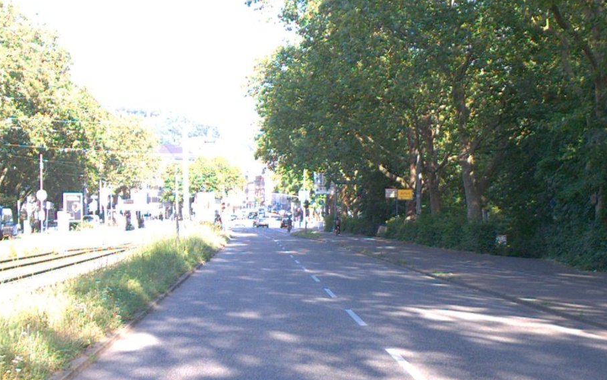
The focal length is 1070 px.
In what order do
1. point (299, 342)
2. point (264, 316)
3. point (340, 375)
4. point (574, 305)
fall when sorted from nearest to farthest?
point (340, 375)
point (299, 342)
point (264, 316)
point (574, 305)

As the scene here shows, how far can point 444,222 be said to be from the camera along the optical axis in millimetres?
53352

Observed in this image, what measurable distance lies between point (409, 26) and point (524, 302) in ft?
74.2

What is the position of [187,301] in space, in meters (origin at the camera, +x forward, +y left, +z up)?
(19.98, 2.16, -1.99)

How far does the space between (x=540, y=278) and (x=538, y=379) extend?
15.7m

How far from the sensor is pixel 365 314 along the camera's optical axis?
17350 mm

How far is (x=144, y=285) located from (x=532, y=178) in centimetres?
2976

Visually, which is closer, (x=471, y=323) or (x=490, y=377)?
(x=490, y=377)

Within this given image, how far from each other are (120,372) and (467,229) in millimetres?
39105

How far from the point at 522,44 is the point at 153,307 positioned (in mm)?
31248

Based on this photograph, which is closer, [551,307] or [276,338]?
[276,338]

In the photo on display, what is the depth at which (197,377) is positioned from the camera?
1037cm

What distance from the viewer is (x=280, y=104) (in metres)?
60.0

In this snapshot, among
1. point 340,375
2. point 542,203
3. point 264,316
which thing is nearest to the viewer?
point 340,375

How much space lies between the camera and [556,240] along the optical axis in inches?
1614

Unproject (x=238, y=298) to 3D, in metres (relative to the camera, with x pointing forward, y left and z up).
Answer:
(20.76, 1.27, -2.00)

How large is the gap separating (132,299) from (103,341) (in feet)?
13.3

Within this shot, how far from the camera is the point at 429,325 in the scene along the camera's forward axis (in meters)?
15.6

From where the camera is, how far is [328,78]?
49.4 metres

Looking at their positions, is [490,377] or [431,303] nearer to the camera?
[490,377]

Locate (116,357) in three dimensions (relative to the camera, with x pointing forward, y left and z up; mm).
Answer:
(11912, 2097, -1776)

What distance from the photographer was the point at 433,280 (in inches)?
1090

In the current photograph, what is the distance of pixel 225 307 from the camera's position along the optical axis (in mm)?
18589
